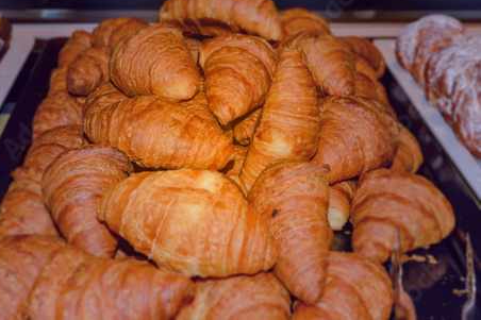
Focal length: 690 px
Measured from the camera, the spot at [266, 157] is 563 mm away.
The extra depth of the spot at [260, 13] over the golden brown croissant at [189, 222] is 162 mm.
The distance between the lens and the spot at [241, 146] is 625 mm.
